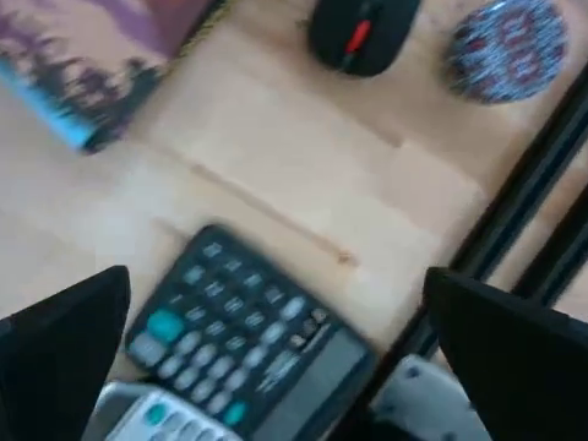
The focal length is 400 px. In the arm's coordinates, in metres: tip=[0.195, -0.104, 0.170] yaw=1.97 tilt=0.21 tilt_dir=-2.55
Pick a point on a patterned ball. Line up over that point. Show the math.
Patterned ball: pixel (508, 43)
Where the gripper would land: (276, 208)
Offset right in the picture: about 0.135 m
Offset up in the picture: about 0.103 m
Picture right, in the arm's axes = (cos(yaw), sin(yaw)) = (cos(1.97), sin(1.97)) = (-0.389, 0.921)
Picture up, in the arm's axes = (-sin(yaw), cos(yaw)) = (-0.921, -0.389)
Move = offset right * picture right + offset up * picture up = 0.135 * (-0.389, 0.921) + 0.103 * (-0.921, -0.389) = (-0.147, 0.084) m
New position = tip + move = (0.195, -0.104) + (-0.147, 0.084) = (0.048, -0.020) m
Distance to move = sqrt((-0.147)^2 + 0.084^2) = 0.169 m
Lined up already (within 0.02 m)? 0.169 >= 0.02, so no
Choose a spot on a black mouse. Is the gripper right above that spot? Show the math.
Black mouse: pixel (363, 26)
Where the gripper would land: (276, 208)
Offset right in the picture: about 0.050 m
Offset up in the picture: about 0.115 m
Picture right, in the arm's axes = (cos(yaw), sin(yaw)) = (cos(1.97), sin(1.97)) = (-0.389, 0.921)
Picture up, in the arm's axes = (-sin(yaw), cos(yaw)) = (-0.921, -0.389)
Move = offset right * picture right + offset up * picture up = 0.050 * (-0.389, 0.921) + 0.115 * (-0.921, -0.389) = (-0.125, 0.001) m
New position = tip + move = (0.195, -0.104) + (-0.125, 0.001) = (0.070, -0.103) m
Distance to move = sqrt((-0.125)^2 + 0.001^2) = 0.125 m
Lined up (within 0.02 m)? 0.125 >= 0.02, so no
